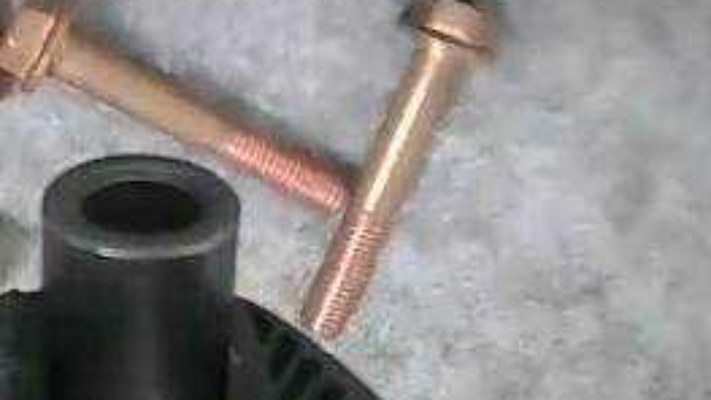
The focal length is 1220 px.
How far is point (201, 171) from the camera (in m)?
0.131
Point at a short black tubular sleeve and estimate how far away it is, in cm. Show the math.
Location: (125, 282)
Edge pixels: (47, 351), (228, 351)
Size in pixels = 228 - 47 = 181 px
Real size ≈ 1.8 cm
Depth = focal length × real size / size in pixels = 1220 × 1.8 / 181 = 12.1 cm
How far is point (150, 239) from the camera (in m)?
0.117
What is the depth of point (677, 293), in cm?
26.2
